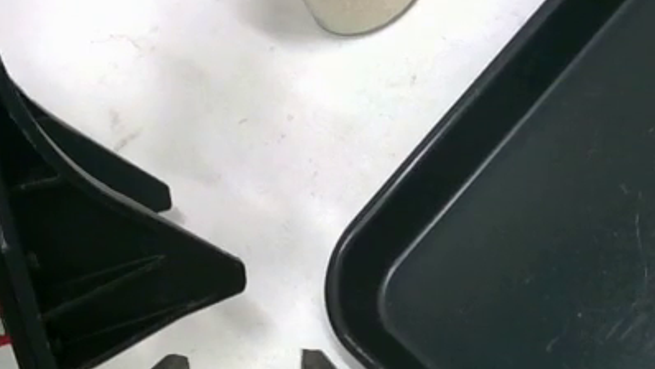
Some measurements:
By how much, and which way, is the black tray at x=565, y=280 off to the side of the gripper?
It's 0.115 metres to the right.
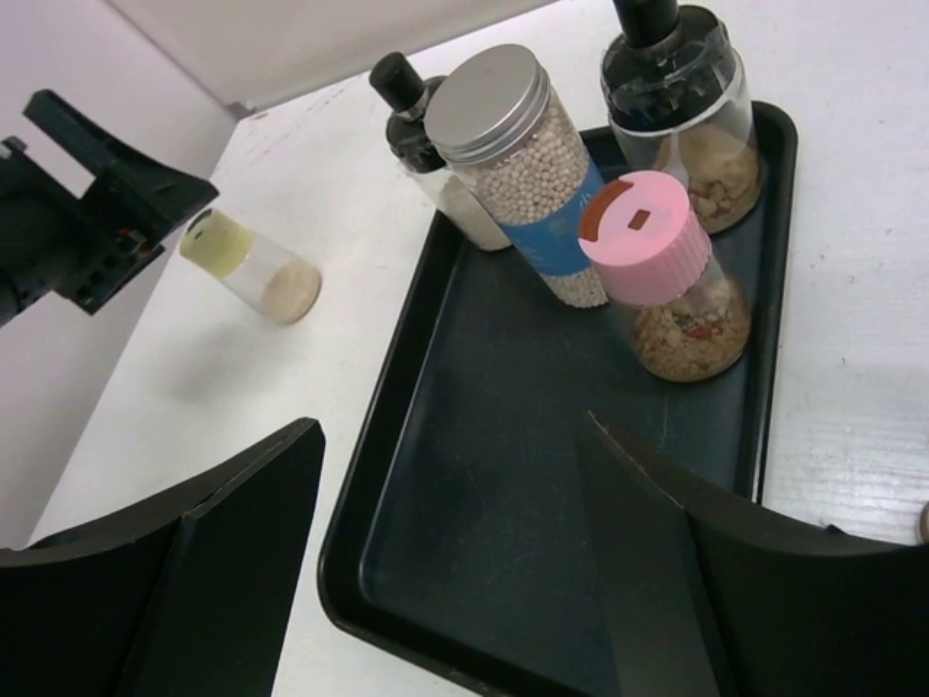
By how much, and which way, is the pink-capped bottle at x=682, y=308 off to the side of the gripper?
It's 0.100 metres to the right.
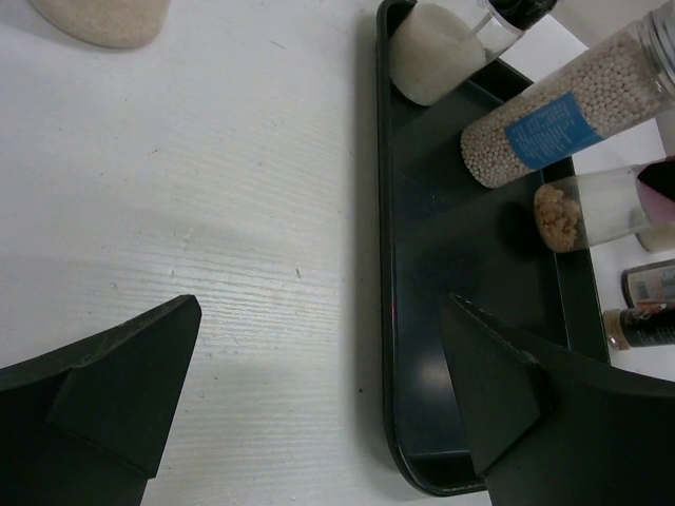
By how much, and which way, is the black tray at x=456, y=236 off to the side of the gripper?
It's 0.099 metres to the right.
